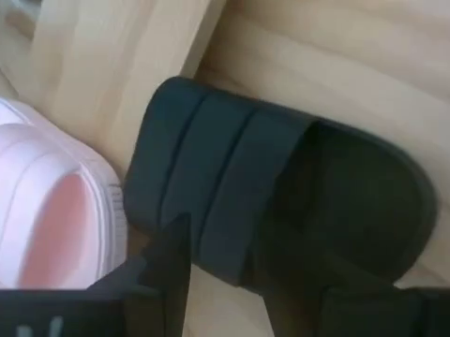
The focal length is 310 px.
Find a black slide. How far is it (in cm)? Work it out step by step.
Pixel: (246, 163)
Edges: (133, 159), (425, 244)
Apparent size = √((425 − 133)² + (244 − 159)²) = 304 px
Real size ≈ 13.3 cm
Distance from the camera = focal length × real size ÷ apparent size = 310 × 13.3 ÷ 304 = 13.6 cm
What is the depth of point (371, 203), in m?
0.130
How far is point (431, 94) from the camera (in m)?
0.136
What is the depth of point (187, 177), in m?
0.145
